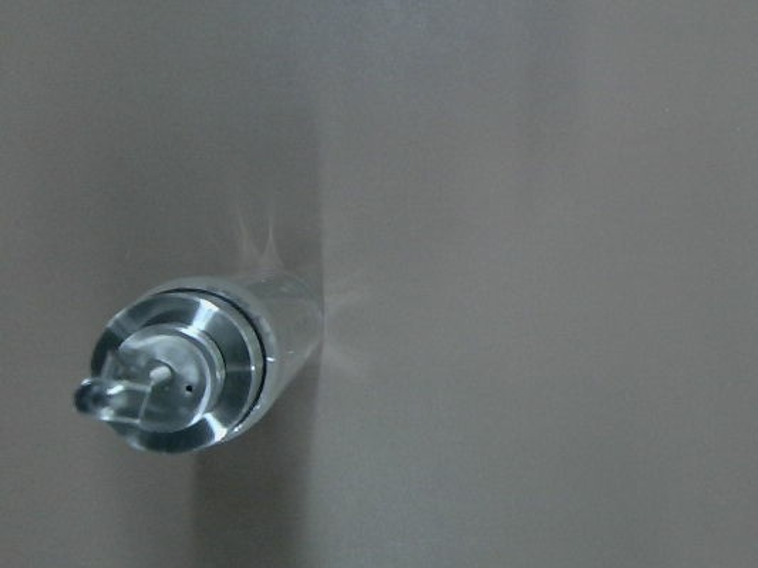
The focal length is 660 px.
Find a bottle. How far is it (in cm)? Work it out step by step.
Position in the image: (191, 362)
Edges: (135, 300), (267, 408)
Size in pixels = sqrt((267 - 135)^2 + (408 - 300)^2) = 171 px
True size: about 5.7 cm
Depth = focal length * true size / size in pixels = 660 * 5.7 / 171 = 22.0 cm
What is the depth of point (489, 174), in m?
0.384
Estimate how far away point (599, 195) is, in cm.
39.1
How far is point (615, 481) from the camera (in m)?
0.395
